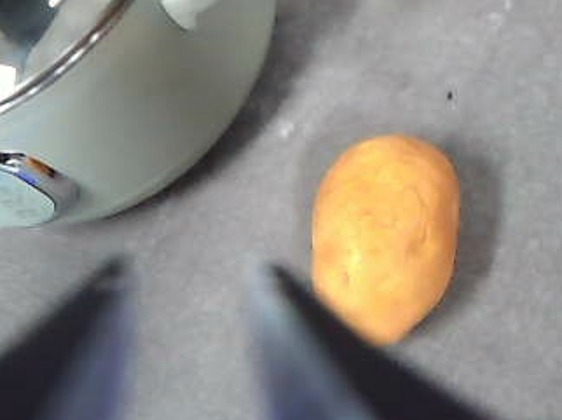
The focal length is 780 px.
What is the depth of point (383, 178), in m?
0.33
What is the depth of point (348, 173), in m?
0.34
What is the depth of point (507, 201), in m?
0.36
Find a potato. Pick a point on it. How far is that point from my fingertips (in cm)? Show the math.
Where the fingertips would meet: pixel (193, 272), depth: about 13.4 cm
Potato: pixel (384, 236), depth: about 31.8 cm
Forward = object depth - fingertip depth = 31.8 - 13.4 = 18.4 cm
Right of the fingertips: about 7.7 cm
Down from the fingertips: about 2.1 cm
Total distance = sqrt(forward^2 + right^2 + down^2) = sqrt(18.4^2 + 7.7^2 + 2.1^2) = 20.1 cm
